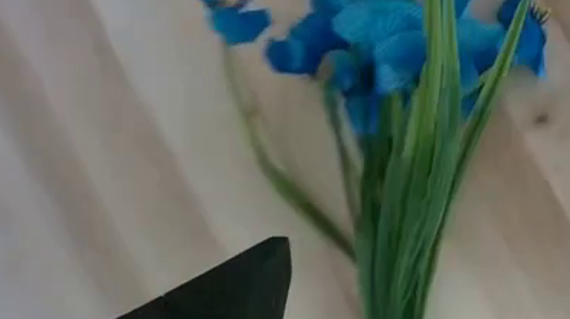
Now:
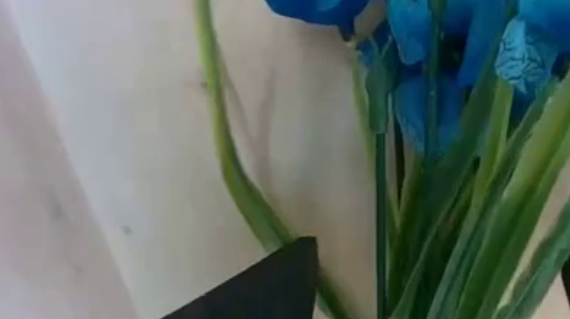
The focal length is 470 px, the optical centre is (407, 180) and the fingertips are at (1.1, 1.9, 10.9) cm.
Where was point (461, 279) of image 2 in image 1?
[391, 206]
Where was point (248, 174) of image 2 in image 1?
[273, 161]
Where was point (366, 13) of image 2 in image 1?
[324, 61]
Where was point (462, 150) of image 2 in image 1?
[381, 133]
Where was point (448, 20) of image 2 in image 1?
[362, 63]
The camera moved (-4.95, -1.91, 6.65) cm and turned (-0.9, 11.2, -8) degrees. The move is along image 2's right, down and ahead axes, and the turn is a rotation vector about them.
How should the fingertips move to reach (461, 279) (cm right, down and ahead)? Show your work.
Match in image 1: (391, 206)
Lens distortion: small
Corrected for the turn = (391, 206) rotated by (0.9, -11.2, 8) degrees = (294, 190)
Disparity in x = 294 - 461 = -167 px
Pixels from centre = 294 - 407 = -113 px
Depth = (focal length * move right - pixels from centre * move ahead) / disparity = (470 * (-4.95) - (-113) * 6.65) / (-167) = (-2326.5 - (-751.45)) / (-167) = -1575.05 / (-167) = 9.4 cm
Right of the camera = (x - centre x) * depth / focal length = (461 - 407) * 9.4 / 470 = 1.1 cm
Down from the camera = (y - centre y) * depth / focal length = (279 - 180) * 9.4 / 470 = 2.0 cm
Offset = (right, down, depth) - fingertips = (1.1, 2.0, 9.4) - (1.1, 1.9, 10.9) = (0.0, 0.1, -1.5) cm
If I closed now, would that point be between the fingertips? yes
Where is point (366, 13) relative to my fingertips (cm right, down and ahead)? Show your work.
Match in image 1: (324, 61)
Lens distortion: small
Corrected for the turn = (324, 61) rotated by (0.9, -11.2, 8) degrees = (244, 29)
Disparity in x = 244 - 366 = -122 px
Pixels from centre = 244 - 407 = -163 px
Depth = (focal length * move right - pixels from centre * move ahead) / disparity = (470 * (-4.95) - (-163) * 6.65) / (-122) = (-2326.5 - (-1083.95)) / (-122) = -1242.55 / (-122) = 10.2 cm
Right of the camera = (x - centre x) * depth / focal length = (366 - 407) * 10.2 / 470 = -0.9 cm
Down from the camera = (y - centre y) * depth / focal length = (13 - 180) * 10.2 / 470 = -3.6 cm
Offset = (right, down, depth) - fingertips = (-0.9, -3.6, 10.2) - (1.1, 1.9, 10.9) = (-2.0, -5.5, -0.7) cm
If I closed now, would that point be between the fingertips? no
